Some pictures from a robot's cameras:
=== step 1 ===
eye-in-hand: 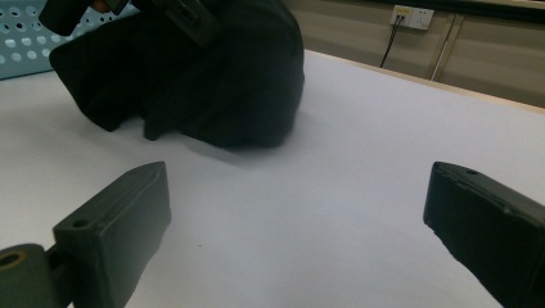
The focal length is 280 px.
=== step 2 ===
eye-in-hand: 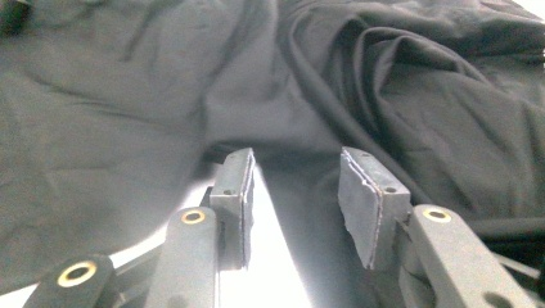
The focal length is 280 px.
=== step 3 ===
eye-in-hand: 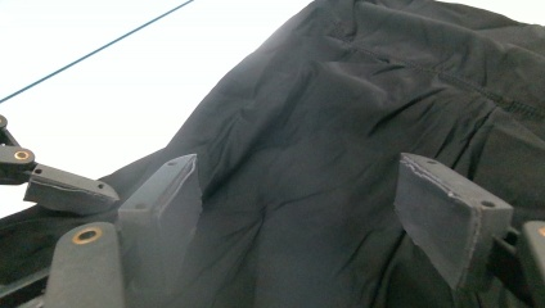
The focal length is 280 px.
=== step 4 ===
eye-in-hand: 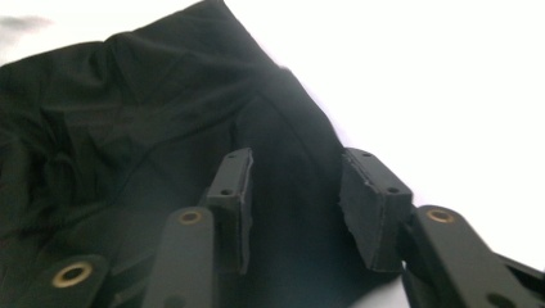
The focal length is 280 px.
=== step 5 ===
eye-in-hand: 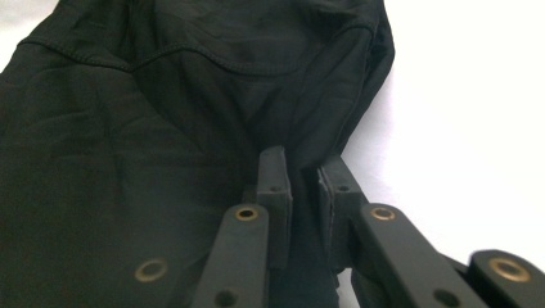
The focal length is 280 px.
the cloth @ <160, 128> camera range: 16.7 centimeters
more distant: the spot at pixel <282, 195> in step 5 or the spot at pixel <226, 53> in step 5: the spot at pixel <226, 53> in step 5
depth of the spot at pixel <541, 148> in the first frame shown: 27.9 centimeters
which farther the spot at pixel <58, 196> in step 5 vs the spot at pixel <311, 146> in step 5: the spot at pixel <58, 196> in step 5
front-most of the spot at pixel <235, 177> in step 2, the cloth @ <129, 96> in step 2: the spot at pixel <235, 177> in step 2
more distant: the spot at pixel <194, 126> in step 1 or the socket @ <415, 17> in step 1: the socket @ <415, 17> in step 1
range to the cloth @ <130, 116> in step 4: 18.5 centimeters
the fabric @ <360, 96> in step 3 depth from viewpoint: 18.1 centimeters
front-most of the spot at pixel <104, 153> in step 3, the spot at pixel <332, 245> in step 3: the spot at pixel <332, 245> in step 3
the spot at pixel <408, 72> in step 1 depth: 137.6 centimeters
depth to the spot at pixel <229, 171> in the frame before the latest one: 8.7 centimeters
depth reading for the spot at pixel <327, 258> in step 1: 16.2 centimeters
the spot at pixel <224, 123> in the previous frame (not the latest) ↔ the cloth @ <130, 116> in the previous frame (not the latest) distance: 6.5 centimeters
